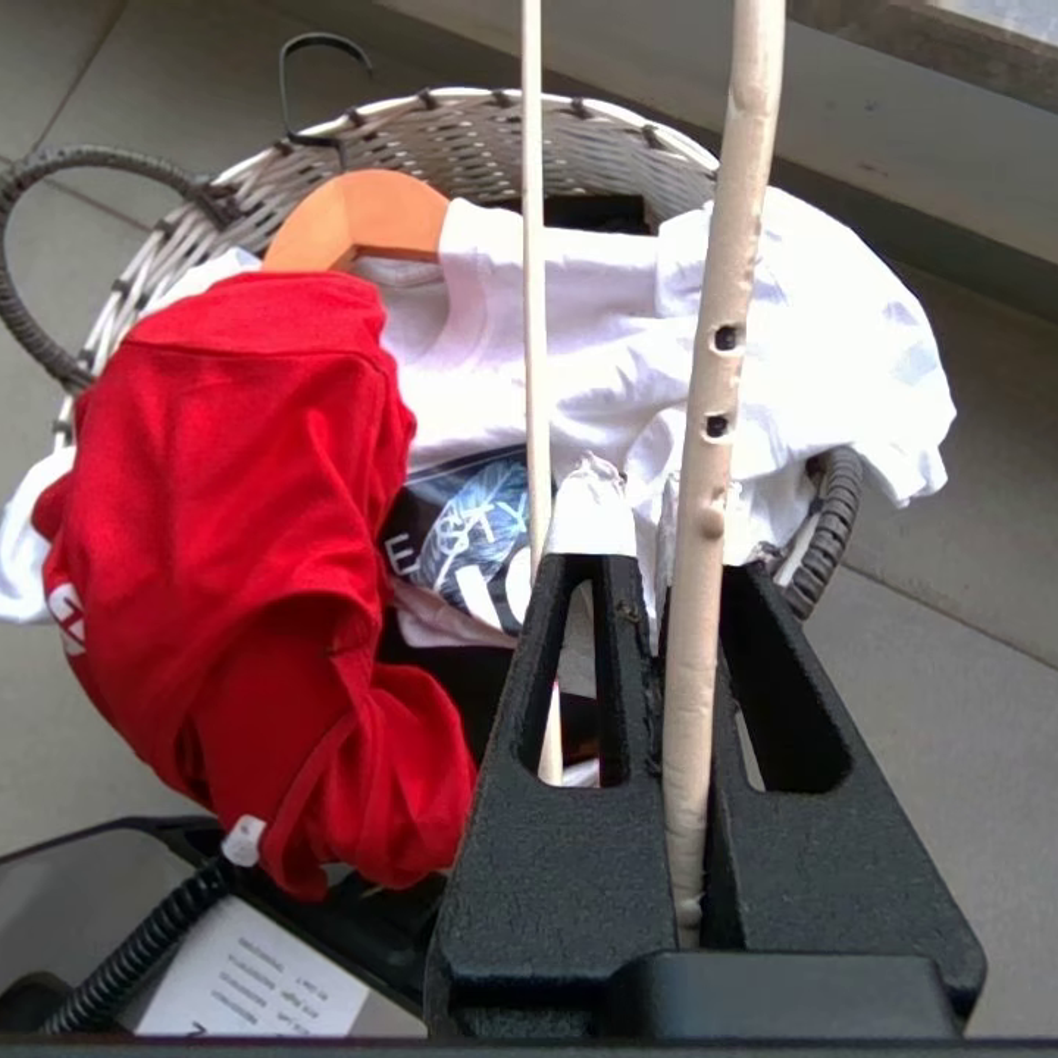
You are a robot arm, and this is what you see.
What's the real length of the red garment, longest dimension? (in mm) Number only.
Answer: 265
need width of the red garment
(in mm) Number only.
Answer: 122
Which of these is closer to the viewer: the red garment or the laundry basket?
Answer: red garment
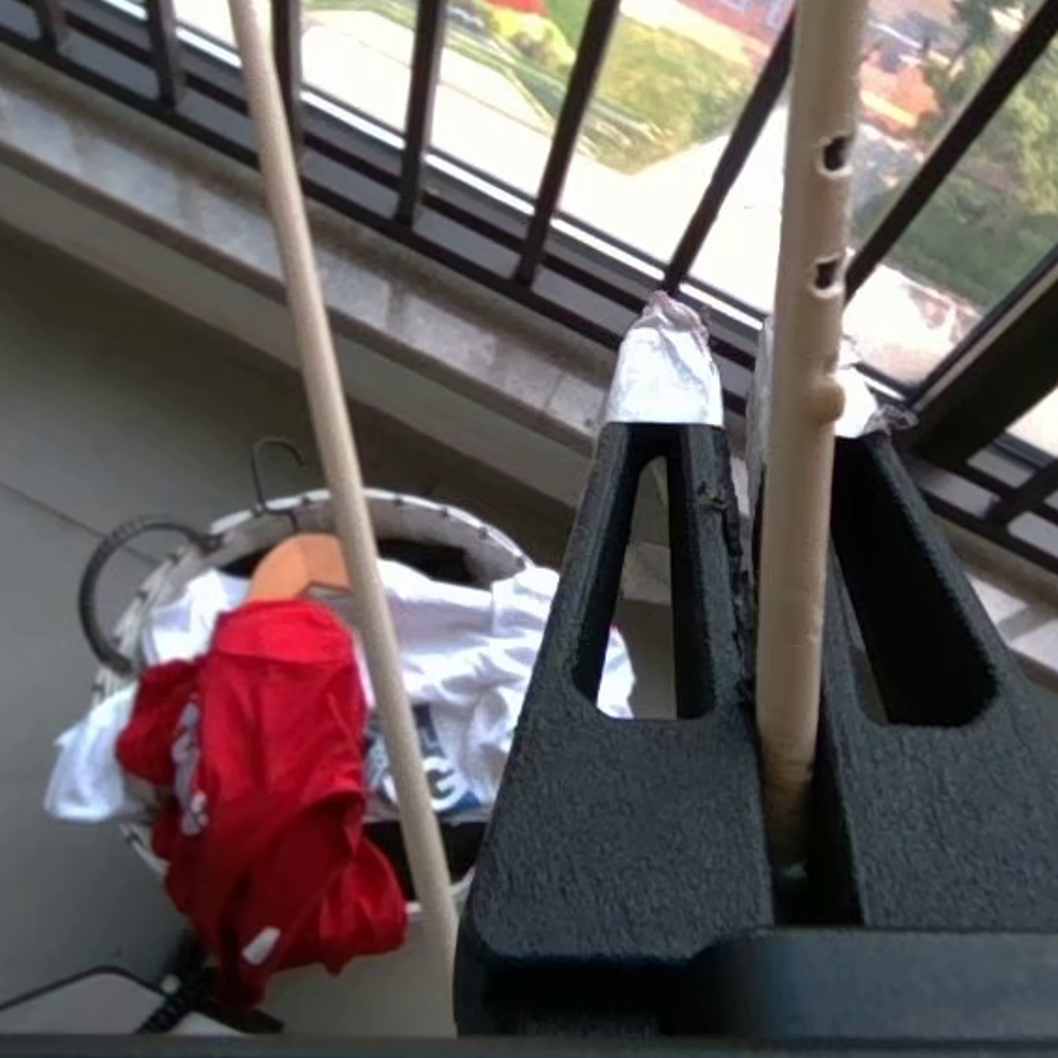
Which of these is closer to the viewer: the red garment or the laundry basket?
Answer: red garment
